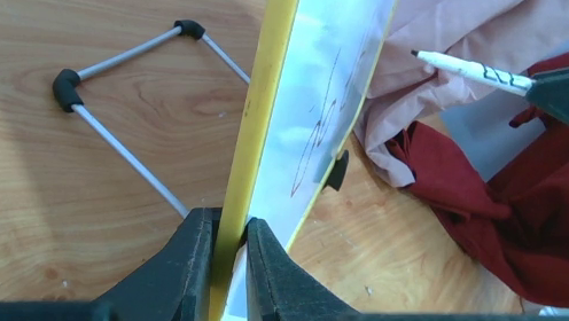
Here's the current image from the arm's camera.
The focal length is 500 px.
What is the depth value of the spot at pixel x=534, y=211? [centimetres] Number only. 59.9
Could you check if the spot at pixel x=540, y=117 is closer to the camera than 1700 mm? Yep
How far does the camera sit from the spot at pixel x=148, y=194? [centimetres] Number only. 25.9
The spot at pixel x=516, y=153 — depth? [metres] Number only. 0.751
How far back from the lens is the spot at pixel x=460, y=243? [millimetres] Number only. 573
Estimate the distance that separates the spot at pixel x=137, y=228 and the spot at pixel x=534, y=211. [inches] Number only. 19.9
